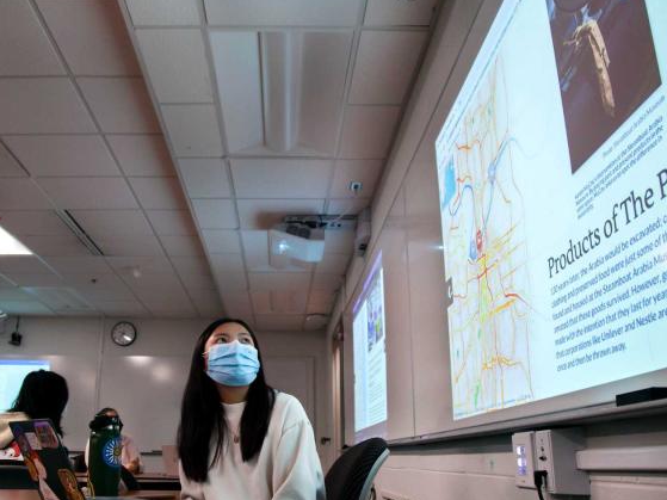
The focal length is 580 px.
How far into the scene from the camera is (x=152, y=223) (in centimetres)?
458

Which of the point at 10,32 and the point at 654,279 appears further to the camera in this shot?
the point at 10,32

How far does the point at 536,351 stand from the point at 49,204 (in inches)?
152

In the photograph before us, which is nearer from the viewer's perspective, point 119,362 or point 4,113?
point 4,113

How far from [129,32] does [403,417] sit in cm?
216

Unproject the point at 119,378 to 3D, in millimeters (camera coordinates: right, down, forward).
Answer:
(-2724, 1642, 7286)

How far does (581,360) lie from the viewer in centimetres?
111

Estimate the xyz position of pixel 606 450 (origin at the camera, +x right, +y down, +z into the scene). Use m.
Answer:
(0.49, 0.36, 1.08)

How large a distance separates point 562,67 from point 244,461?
1187 mm

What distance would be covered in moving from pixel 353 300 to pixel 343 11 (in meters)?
2.95

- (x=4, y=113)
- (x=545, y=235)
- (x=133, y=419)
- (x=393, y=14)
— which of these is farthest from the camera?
(x=133, y=419)

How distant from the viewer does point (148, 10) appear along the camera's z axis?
7.67 ft

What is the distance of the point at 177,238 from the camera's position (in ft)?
16.0

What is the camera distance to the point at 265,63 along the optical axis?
2687 mm

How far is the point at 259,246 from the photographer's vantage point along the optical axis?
4812 mm

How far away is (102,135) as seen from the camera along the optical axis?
3.33 m

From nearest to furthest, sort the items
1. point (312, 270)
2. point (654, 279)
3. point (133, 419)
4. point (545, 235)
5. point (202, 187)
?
point (654, 279) → point (545, 235) → point (202, 187) → point (312, 270) → point (133, 419)

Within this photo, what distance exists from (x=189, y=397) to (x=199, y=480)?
0.26 metres

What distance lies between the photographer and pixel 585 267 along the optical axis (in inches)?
43.0

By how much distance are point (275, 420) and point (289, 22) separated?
1646 mm

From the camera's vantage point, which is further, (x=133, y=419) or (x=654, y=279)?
(x=133, y=419)

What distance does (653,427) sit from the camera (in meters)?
0.97

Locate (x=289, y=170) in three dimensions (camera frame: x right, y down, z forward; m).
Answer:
(-0.28, -0.49, 3.59)
